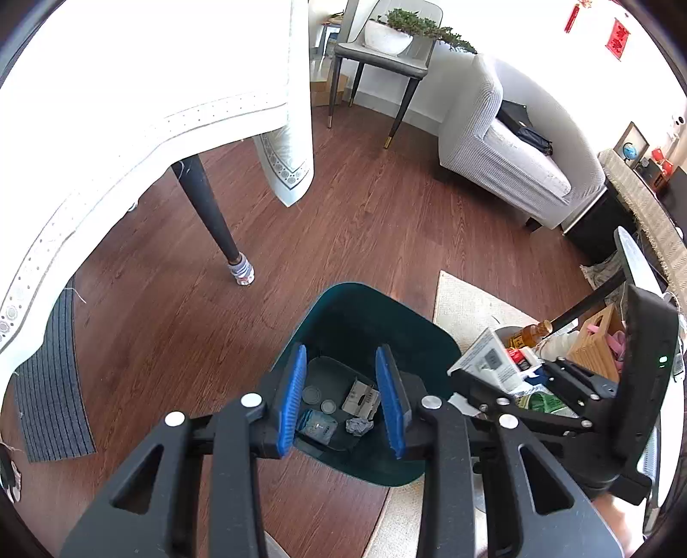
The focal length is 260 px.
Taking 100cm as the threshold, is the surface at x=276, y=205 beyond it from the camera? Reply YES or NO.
NO
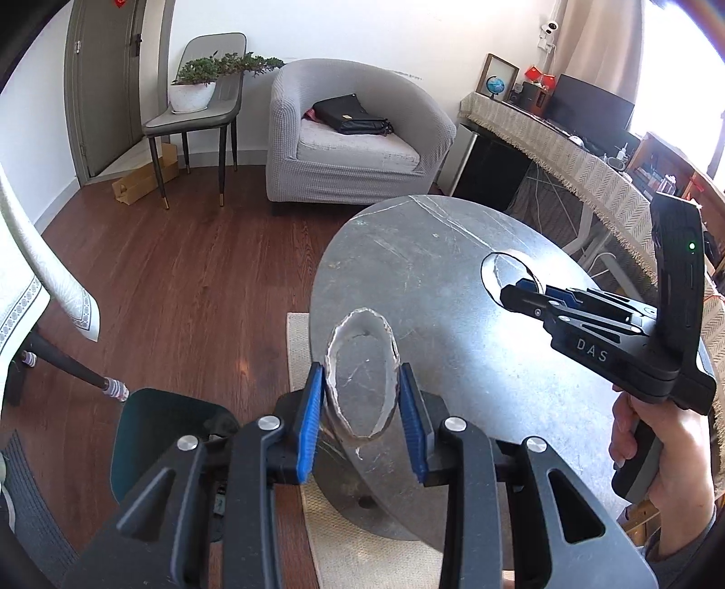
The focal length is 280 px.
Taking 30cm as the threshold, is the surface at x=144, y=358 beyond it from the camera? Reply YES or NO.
YES
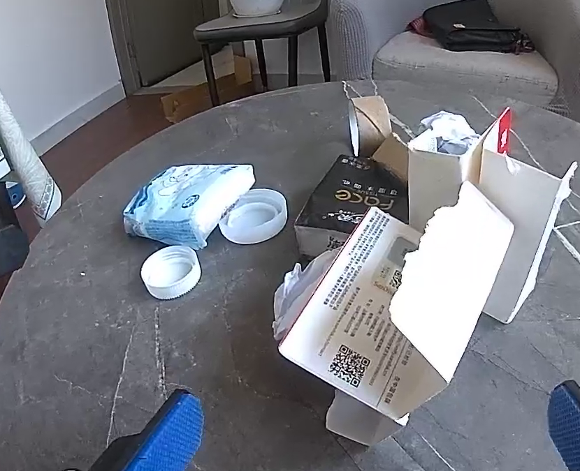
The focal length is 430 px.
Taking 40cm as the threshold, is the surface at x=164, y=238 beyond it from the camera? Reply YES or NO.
NO
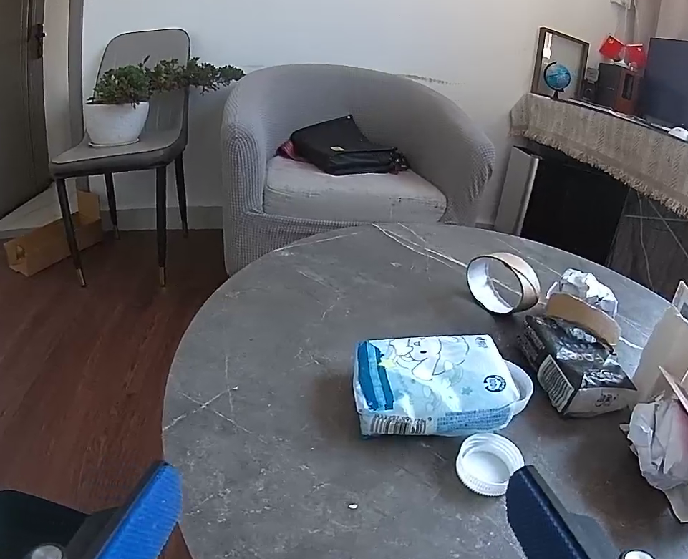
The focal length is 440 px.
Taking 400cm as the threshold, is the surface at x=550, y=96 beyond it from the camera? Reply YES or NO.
NO
